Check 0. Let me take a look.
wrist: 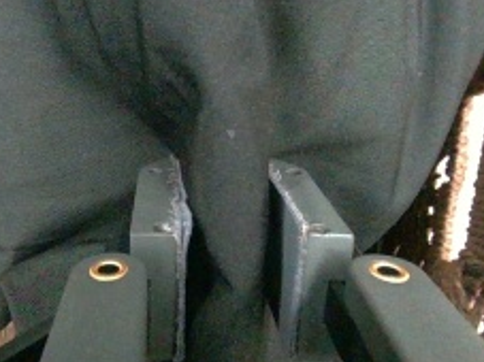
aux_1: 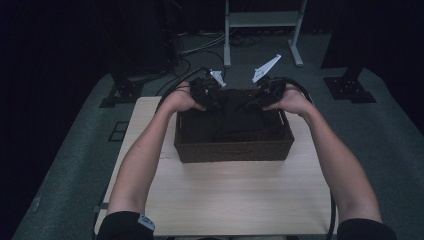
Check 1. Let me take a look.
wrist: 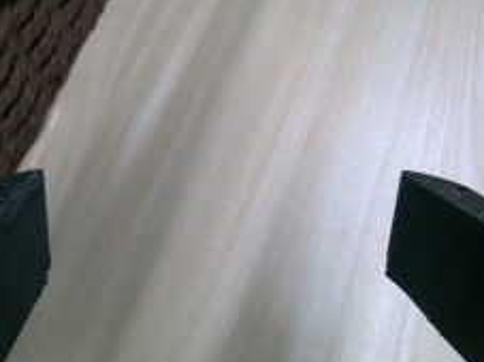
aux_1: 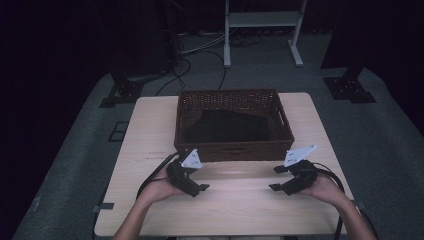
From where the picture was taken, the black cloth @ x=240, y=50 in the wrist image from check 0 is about 8.3 centimeters away.
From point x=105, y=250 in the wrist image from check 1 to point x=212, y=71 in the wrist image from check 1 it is 9.0 centimeters.
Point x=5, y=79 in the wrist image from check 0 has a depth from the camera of 9.1 centimeters.
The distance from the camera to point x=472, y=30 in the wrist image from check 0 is 11.3 centimeters.
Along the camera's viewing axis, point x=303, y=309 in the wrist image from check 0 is 7.8 centimeters out.
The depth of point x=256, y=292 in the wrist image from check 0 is 8.8 centimeters.
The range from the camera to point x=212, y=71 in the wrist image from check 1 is 20.3 centimeters.
